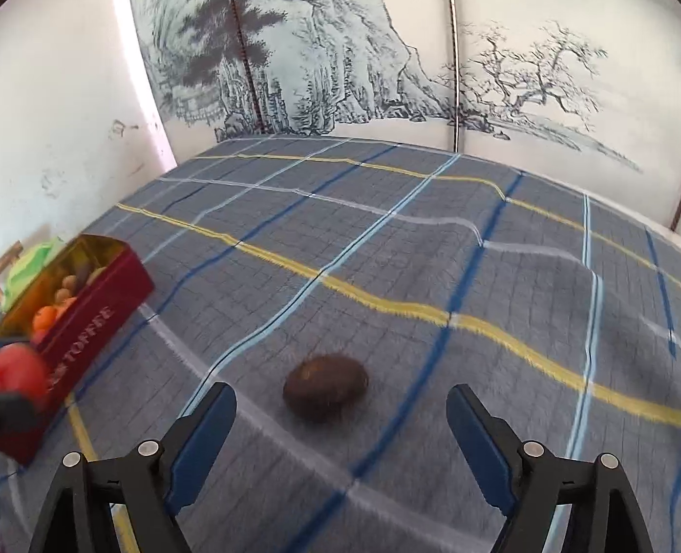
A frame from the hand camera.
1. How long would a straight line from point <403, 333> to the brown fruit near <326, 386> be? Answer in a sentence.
Between point <403, 333> and the brown fruit near <326, 386>, the distance is 7 centimeters.
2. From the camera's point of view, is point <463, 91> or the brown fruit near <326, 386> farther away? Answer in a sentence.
Checking the brown fruit near <326, 386> against point <463, 91>, the farther from the camera turns out to be point <463, 91>.
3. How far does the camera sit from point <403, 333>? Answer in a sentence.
The distance between the lens and point <403, 333> is 17 centimeters.
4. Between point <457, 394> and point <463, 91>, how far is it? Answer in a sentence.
The distance from point <463, 91> to point <457, 394> is 57 centimeters.
